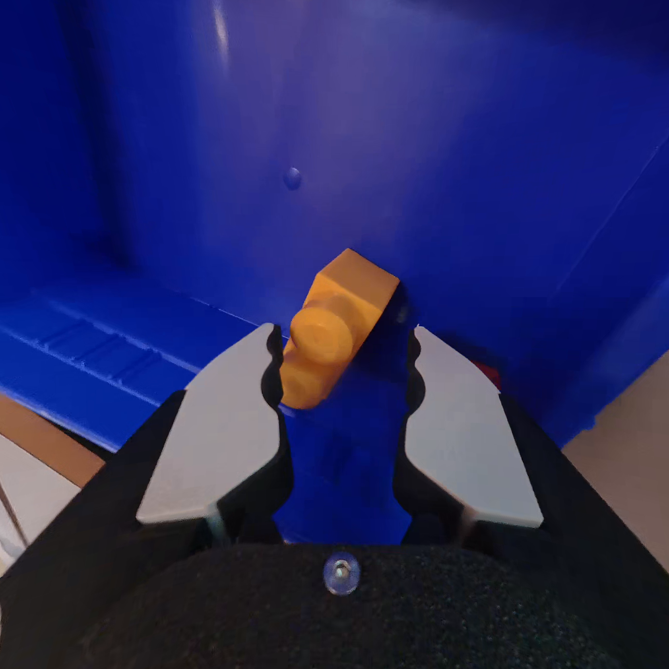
[request] Which one's nearer, the point at 406,495 or the point at 452,143?
(A) the point at 406,495
(B) the point at 452,143
[reply] A
[request] How much more distant than the point at 328,177 is the point at 241,266?
(A) 4 cm
(B) 8 cm
[reply] A
[request] Report the depth value at the point at 36,182.
(A) 61 cm
(B) 111 cm
(C) 33 cm
(D) 18 cm
[reply] D
[request] How far is the point at 406,495 to the point at 36,182?
(A) 42 cm
(B) 24 cm
[reply] B
[request] How far away from the viewer does the point at 45,322 sit?
(A) 5 cm
(B) 2 cm
(C) 9 cm
(D) 18 cm
[reply] D
[request] How much is the distance from the point at 241,266 to the point at 452,143?
(A) 26 cm
(B) 6 cm
(C) 52 cm
(D) 13 cm
[reply] D
[request] Estimate depth: the point at 101,330.
(A) 31 cm
(B) 19 cm
[reply] B
